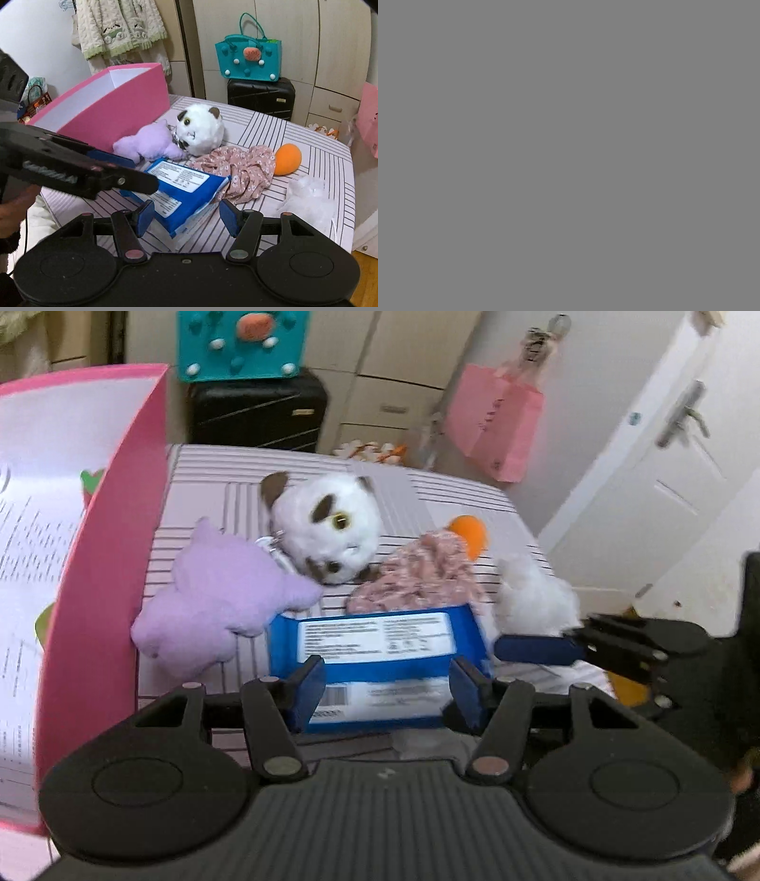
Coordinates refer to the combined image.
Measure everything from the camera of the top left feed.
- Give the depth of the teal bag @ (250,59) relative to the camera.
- ~27.2 in
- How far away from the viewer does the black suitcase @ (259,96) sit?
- ~30.6 in
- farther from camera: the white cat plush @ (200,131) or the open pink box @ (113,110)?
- the open pink box
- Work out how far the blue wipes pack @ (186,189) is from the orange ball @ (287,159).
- ~5.5 in
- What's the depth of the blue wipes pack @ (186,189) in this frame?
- ~7.2 in
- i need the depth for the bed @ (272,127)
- ~12.2 in
